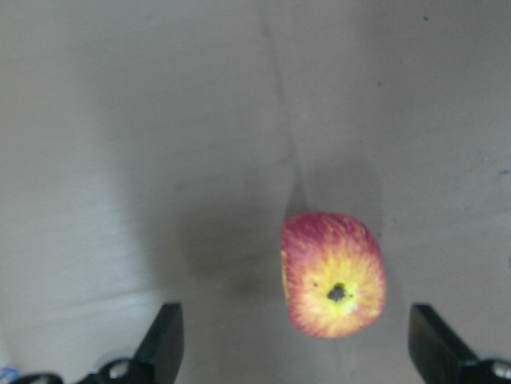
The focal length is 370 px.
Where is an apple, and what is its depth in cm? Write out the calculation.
Pixel: (334, 280)
Endpoints: (325, 212), (341, 337)
Apparent size = √((341 - 325)² + (337 - 212)²) = 126 px
Physical size ≈ 7.0 cm
Distance from the camera = focal length × physical size / apparent size = 370 × 7.0 / 126 = 20.6 cm
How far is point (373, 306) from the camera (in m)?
0.200
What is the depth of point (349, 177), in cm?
25.2
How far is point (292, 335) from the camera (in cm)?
26.8
